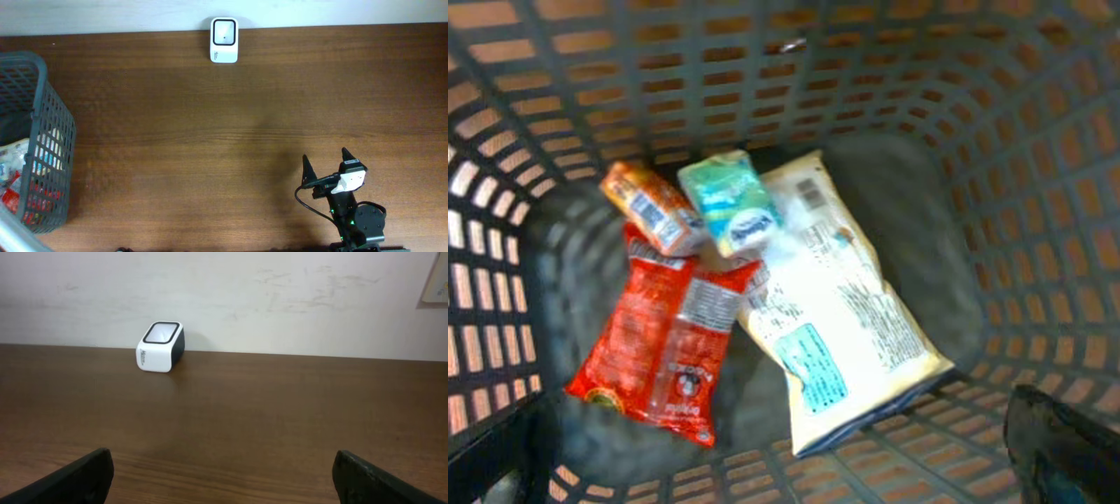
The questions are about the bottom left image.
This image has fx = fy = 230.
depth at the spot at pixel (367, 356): 586 mm
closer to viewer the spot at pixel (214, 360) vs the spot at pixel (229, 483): the spot at pixel (229, 483)
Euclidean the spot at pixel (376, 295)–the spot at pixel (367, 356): 153 mm
